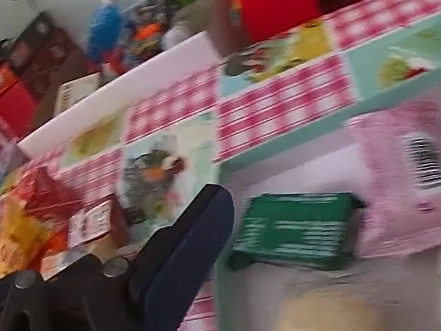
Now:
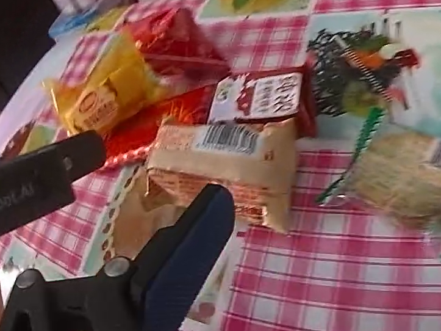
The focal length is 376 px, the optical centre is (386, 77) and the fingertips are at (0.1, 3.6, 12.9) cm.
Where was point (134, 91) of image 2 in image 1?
[30, 237]
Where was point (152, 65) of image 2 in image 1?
[34, 216]
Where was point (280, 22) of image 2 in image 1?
[107, 157]
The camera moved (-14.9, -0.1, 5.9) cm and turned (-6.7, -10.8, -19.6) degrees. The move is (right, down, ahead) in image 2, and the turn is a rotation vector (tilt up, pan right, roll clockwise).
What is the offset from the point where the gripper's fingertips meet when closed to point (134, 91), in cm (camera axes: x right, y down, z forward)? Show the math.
Same point in image 1: (30, 237)
Lens distortion: too large to triangulate
Depth by eye ≈ 23.5 cm
Right of the camera ≈ -18.8 cm
Down from the camera ≈ 1.0 cm
From the fingertips = (right, down, depth) - fingertips = (-18.8, 1.0, 23.5) - (0.1, 3.6, 12.9) = (-18.9, -2.6, 10.6) cm
Between the fingers? no
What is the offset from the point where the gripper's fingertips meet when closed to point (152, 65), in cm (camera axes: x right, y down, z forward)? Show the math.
Same point in image 1: (34, 216)
Lens distortion: too large to triangulate
Depth by eye ≈ 24.2 cm
Right of the camera ≈ -17.5 cm
Down from the camera ≈ -0.9 cm
From the fingertips = (right, down, depth) - fingertips = (-17.5, -0.9, 24.2) - (0.1, 3.6, 12.9) = (-17.6, -4.5, 11.3) cm
Between the fingers? no
